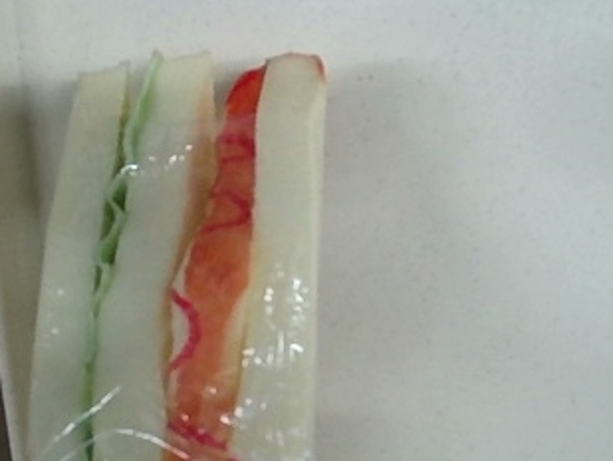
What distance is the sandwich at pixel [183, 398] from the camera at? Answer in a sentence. The sandwich at pixel [183, 398] lies at roughly 111 millimeters from the camera.
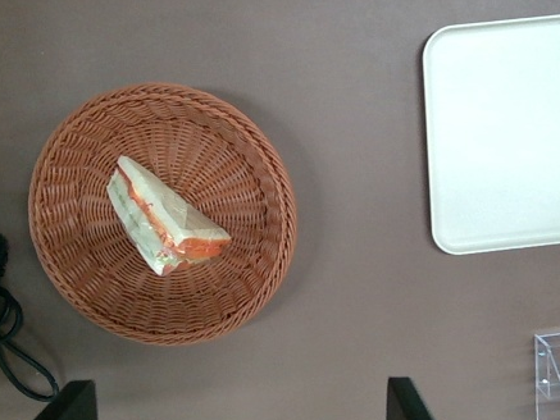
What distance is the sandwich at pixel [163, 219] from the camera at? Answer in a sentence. The sandwich at pixel [163, 219] lies at roughly 492 millimeters from the camera.
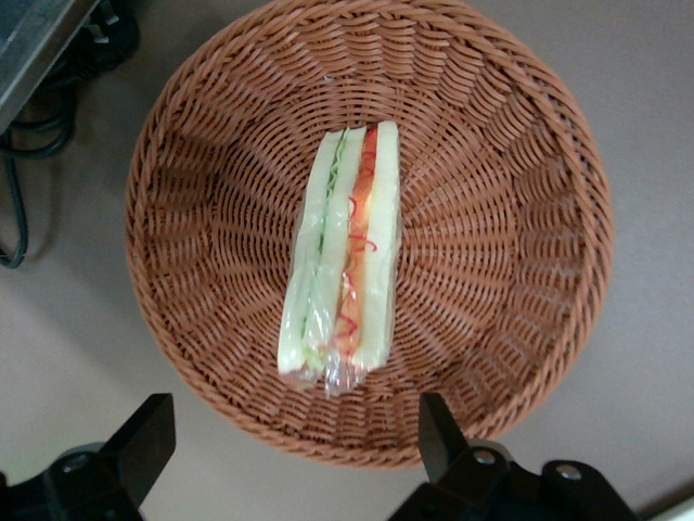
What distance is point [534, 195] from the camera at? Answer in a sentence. Point [534, 195] lies at roughly 251 millimeters from the camera.
